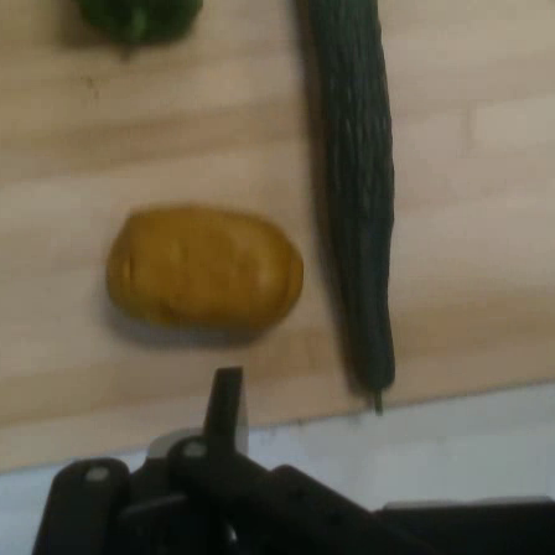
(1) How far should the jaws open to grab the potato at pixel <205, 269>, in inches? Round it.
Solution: 2
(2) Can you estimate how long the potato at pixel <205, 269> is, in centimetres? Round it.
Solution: 9
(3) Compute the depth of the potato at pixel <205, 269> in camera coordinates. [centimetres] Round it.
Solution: 34
